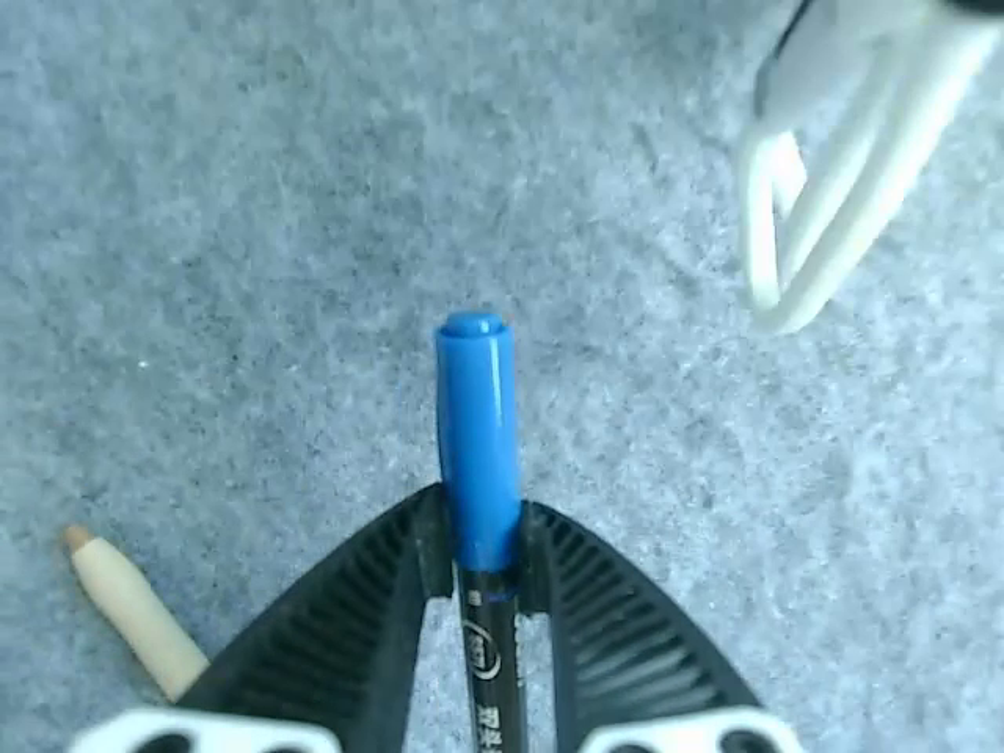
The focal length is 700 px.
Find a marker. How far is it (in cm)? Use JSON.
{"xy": [476, 392], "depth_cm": 11.3}
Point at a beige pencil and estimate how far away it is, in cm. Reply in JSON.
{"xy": [113, 581], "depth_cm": 16.4}
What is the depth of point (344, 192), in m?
0.172
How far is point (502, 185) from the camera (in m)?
0.175
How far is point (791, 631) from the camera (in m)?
0.187
